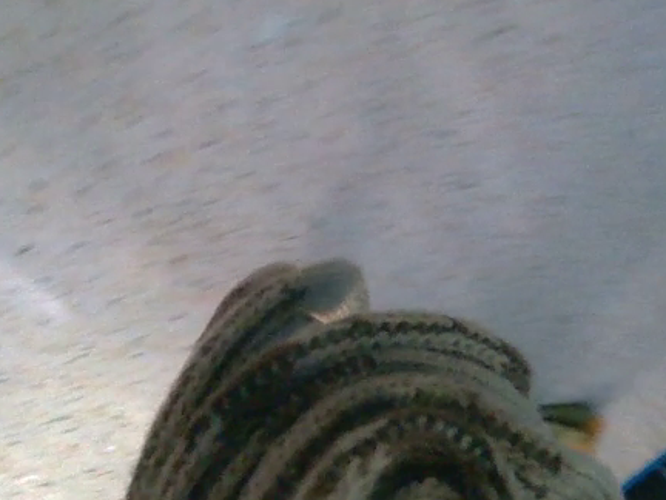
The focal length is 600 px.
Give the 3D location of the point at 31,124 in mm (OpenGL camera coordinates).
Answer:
(-78, 33, -156)

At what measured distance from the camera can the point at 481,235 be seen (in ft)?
0.878

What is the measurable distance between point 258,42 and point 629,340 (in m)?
0.347

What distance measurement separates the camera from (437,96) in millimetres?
211

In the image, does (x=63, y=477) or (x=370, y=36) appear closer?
(x=370, y=36)

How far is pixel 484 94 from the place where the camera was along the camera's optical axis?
221 millimetres

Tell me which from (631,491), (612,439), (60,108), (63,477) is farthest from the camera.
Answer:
(631,491)

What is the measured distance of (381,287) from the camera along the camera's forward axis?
258mm

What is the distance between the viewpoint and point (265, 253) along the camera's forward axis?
0.218 metres

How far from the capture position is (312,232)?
0.726 ft

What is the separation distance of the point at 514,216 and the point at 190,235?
0.148m

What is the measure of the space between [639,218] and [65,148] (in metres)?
0.282

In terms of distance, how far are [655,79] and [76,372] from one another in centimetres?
26.0

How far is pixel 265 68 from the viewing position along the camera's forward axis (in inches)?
6.96

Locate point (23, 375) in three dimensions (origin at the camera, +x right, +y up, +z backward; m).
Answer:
(-0.105, -0.043, -0.200)

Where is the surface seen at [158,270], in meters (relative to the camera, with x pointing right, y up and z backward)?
(-0.059, -0.007, -0.200)

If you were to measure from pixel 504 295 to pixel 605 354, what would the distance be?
0.479ft

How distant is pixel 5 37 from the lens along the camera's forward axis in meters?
0.142

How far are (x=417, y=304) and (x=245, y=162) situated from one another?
12.0 cm

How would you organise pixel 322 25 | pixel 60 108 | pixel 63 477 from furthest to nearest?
1. pixel 63 477
2. pixel 322 25
3. pixel 60 108

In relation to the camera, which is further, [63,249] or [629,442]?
[629,442]

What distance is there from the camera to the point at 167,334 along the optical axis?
21.8 cm

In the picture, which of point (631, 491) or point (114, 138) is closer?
point (114, 138)
